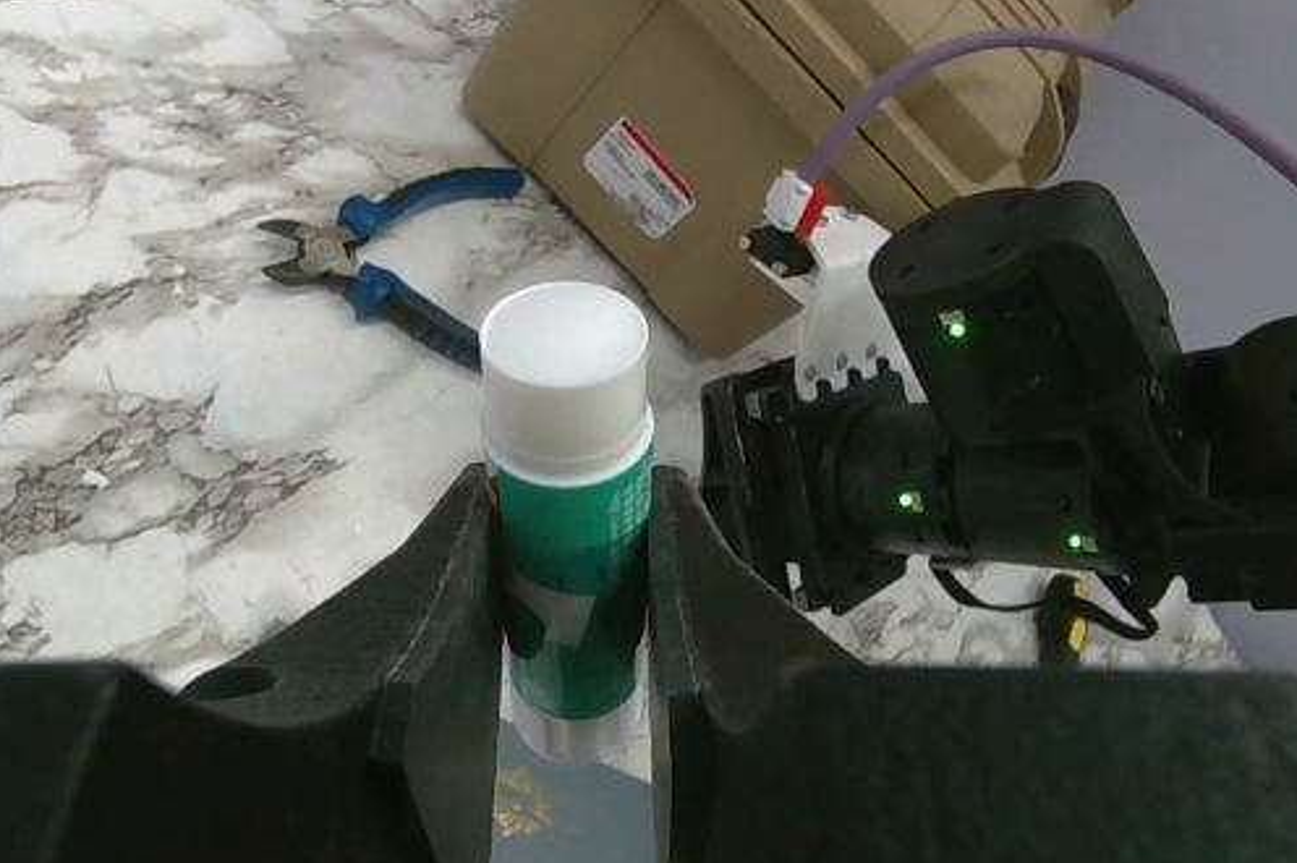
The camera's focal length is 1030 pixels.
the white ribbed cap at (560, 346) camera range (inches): 4
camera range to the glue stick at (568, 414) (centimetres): 11
